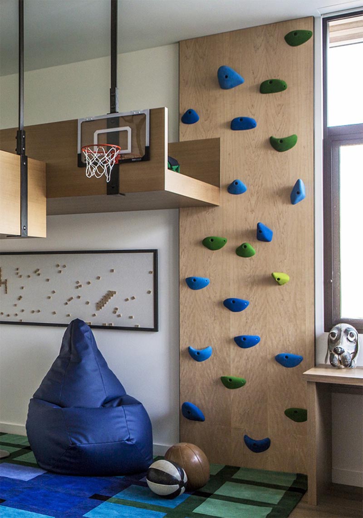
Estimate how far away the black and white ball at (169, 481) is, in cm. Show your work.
Edges: (145, 478), (187, 478)
Real span ≈ 24.1 cm
Span in pixels = 187 − 145 = 42 px
Focal length ≈ 560 px
Distance = focal length × real span ÷ span in pixels = 560 × 24.1 ÷ 42 = 321.3 cm
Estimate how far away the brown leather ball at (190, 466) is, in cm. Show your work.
Edges: (173, 445), (203, 486)
Real span ≈ 31.3 cm
Span in pixels = √((203 − 173)² + (486 − 445)²) = 51 px
Distance = focal length × real span ÷ span in pixels = 560 × 31.3 ÷ 51 = 343.7 cm
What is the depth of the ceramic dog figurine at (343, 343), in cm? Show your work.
Edges: (341, 323), (341, 368)
Real span ≈ 28.1 cm
Span in pixels = 368 − 323 = 45 px
Distance = focal length × real span ÷ span in pixels = 560 × 28.1 ÷ 45 = 349.7 cm
